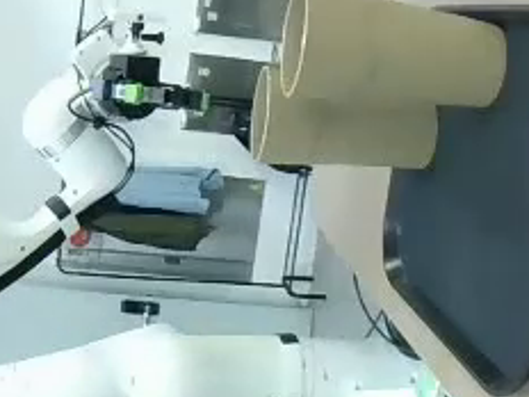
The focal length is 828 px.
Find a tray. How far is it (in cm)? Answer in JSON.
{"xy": [496, 233], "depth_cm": 58.9}
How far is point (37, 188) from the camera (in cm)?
420.9
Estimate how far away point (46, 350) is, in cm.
439.0
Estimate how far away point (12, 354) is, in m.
4.373
